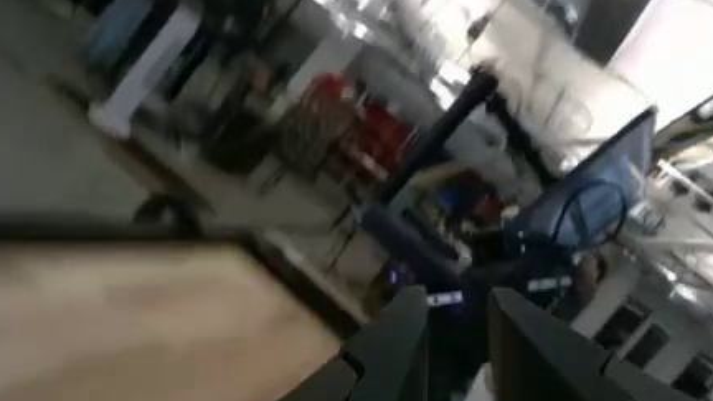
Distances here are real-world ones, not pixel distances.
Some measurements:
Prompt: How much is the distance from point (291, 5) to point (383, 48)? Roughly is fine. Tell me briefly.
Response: Just about 0.8 m.

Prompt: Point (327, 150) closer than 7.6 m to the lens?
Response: yes

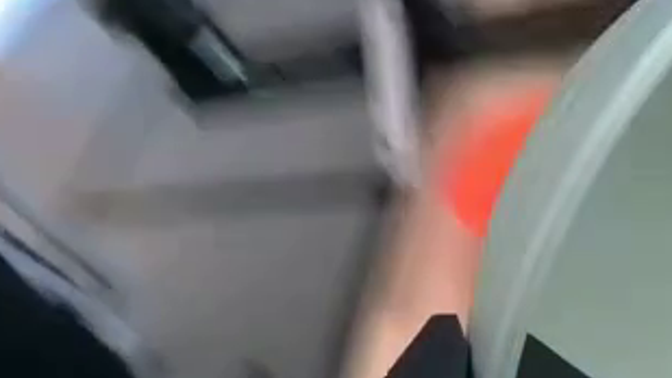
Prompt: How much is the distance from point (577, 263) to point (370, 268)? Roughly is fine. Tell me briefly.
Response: Just about 0.4 m.

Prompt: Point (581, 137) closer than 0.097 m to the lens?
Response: yes

